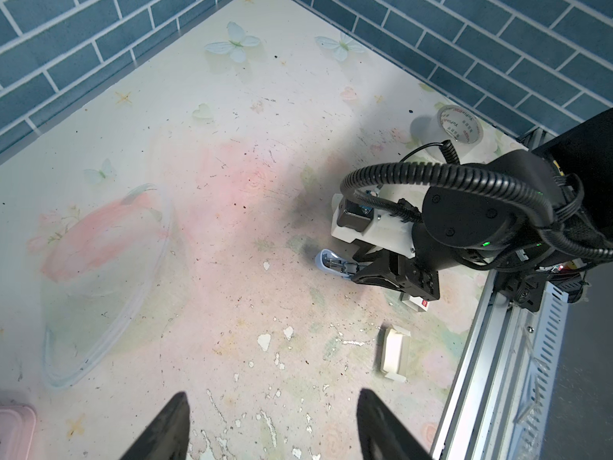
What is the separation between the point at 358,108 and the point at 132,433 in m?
0.612

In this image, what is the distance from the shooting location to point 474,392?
0.392 metres

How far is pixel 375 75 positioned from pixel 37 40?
0.594 meters

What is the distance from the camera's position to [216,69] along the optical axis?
513mm

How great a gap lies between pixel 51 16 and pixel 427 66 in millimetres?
722

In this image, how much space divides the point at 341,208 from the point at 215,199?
22.1cm

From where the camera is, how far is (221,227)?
1.274 ft

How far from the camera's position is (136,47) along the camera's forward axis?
0.486 metres

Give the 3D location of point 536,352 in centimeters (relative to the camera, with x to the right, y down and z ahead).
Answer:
(34.8, 17.7, 44.0)

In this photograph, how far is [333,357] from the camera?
0.357 metres

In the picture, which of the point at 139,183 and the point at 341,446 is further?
the point at 139,183

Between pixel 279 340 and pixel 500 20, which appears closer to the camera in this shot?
pixel 279 340

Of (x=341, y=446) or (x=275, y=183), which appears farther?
(x=275, y=183)

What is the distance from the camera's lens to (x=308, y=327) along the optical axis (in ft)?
1.193

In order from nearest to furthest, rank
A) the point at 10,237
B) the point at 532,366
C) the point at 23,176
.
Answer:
1. the point at 10,237
2. the point at 23,176
3. the point at 532,366

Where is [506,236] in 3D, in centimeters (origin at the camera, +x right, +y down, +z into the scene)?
(12.9, 0.5, 19.2)

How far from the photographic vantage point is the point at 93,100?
0.418 metres

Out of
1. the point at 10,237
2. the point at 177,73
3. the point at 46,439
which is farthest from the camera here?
the point at 177,73

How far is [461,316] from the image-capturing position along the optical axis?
0.434m

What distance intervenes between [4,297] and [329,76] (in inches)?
25.23

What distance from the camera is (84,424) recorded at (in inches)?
9.97

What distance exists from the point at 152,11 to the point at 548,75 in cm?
76.6

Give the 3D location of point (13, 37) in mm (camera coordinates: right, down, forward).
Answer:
(-394, -244, 322)
